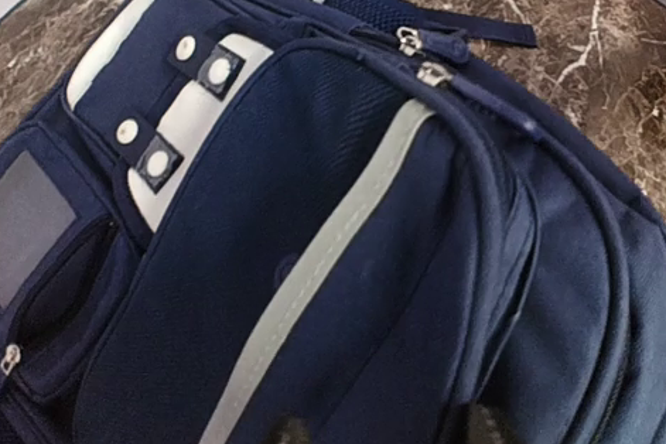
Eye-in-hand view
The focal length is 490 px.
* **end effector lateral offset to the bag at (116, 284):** Left by 147 mm.
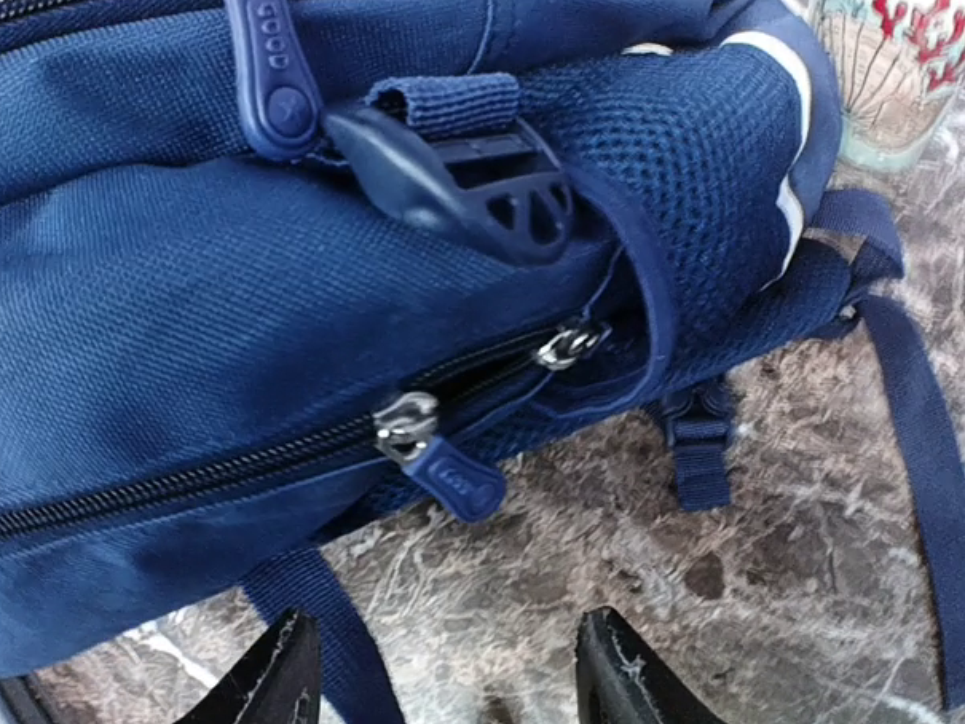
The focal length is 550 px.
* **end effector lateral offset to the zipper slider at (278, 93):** Left by 24 mm.
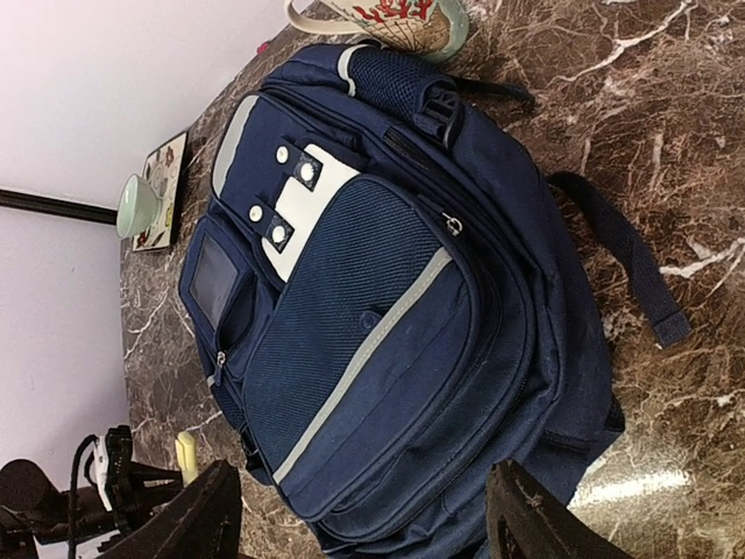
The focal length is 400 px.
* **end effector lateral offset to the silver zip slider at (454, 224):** Right by 48 mm.
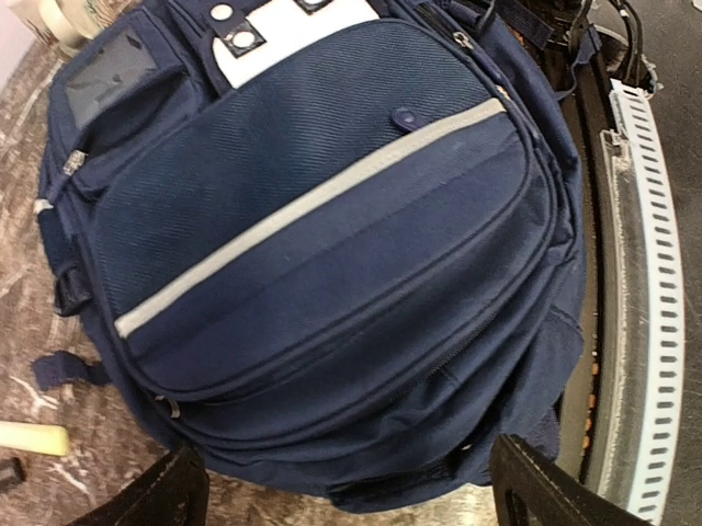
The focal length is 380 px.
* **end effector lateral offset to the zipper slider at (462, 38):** Right by 74 mm.
